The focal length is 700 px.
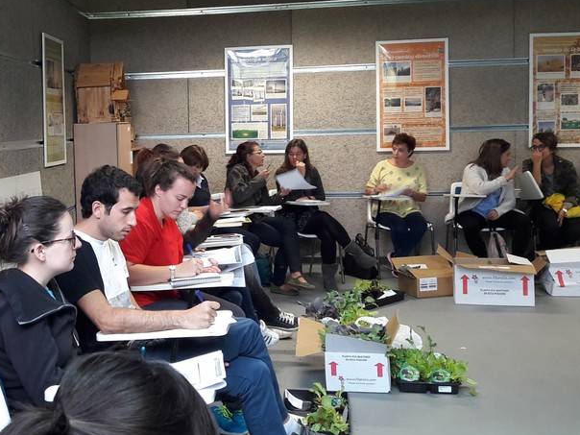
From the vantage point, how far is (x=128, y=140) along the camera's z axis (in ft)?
20.8

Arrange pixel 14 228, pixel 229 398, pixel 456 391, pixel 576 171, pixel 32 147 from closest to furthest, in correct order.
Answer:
pixel 14 228, pixel 229 398, pixel 456 391, pixel 32 147, pixel 576 171

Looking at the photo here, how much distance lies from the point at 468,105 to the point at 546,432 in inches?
169

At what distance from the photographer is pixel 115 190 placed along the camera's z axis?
9.06 feet

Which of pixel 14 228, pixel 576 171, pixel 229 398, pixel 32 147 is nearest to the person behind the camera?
pixel 14 228

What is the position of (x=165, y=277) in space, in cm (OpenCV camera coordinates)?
(-55, 27, 312)

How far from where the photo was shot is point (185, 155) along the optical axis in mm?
6055

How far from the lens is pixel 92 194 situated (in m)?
2.75

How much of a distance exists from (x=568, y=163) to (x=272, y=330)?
3715 millimetres

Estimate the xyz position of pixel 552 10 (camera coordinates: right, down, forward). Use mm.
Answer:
(2475, -1955, 6579)

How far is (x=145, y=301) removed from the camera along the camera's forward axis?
3.16 meters

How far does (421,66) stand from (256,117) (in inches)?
65.3

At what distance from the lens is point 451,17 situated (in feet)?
21.9

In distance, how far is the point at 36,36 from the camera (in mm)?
5528

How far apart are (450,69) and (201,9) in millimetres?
2485

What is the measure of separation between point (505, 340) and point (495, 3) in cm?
368

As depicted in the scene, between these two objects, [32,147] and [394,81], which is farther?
[394,81]

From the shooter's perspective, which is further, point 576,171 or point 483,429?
point 576,171

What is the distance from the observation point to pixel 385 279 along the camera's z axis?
6.21 meters

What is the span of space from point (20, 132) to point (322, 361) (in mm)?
2784

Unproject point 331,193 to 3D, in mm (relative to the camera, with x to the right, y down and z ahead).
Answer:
(411, -236, 6910)

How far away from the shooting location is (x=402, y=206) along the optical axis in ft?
21.3
